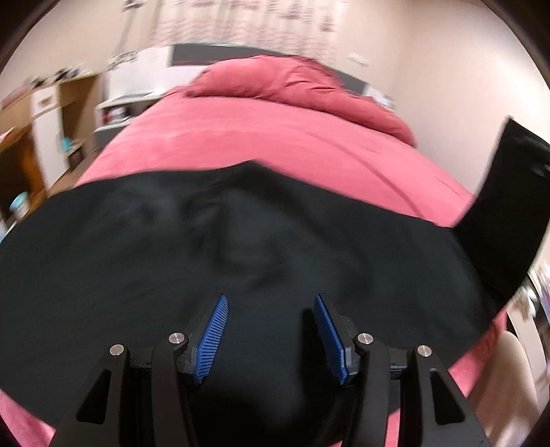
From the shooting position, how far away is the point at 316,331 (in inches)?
4.60

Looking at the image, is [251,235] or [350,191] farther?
[350,191]

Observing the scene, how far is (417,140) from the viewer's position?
5.502ft

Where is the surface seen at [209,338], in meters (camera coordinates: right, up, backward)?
(-0.026, -0.041, -0.079)

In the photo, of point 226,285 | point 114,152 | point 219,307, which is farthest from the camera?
point 114,152

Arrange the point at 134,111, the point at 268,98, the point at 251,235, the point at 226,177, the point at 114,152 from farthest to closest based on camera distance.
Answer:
the point at 134,111 > the point at 268,98 > the point at 114,152 > the point at 226,177 > the point at 251,235

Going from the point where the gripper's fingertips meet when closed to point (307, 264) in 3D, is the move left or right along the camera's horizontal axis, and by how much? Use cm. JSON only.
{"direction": "right", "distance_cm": 2.7}

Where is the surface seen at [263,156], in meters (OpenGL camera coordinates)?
(-0.012, 0.131, -0.318)

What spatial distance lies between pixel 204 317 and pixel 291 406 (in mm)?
64

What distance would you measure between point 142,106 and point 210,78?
33.71 inches

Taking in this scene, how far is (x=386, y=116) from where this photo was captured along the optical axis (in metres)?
1.113

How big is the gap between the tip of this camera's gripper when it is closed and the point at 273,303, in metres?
0.006

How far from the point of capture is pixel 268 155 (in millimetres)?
327

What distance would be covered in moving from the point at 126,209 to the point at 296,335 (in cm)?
17.4

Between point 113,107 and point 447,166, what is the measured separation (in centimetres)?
287.7

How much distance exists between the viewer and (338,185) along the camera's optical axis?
0.966ft

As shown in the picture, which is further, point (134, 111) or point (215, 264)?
point (134, 111)

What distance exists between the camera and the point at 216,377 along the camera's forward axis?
0.289ft

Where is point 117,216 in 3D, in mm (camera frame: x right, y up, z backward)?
(-136, 20, -152)

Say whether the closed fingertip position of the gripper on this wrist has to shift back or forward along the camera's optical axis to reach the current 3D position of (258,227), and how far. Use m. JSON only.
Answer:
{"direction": "forward", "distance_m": 0.045}

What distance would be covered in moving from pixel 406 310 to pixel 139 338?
0.190 m

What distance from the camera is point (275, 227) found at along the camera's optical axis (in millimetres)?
177

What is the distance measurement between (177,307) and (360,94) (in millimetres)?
2395

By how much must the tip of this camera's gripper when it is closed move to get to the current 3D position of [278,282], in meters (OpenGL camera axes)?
(0.005, 0.006, -0.009)

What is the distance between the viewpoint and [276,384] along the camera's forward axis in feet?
0.299

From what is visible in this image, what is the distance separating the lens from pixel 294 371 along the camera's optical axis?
0.321ft
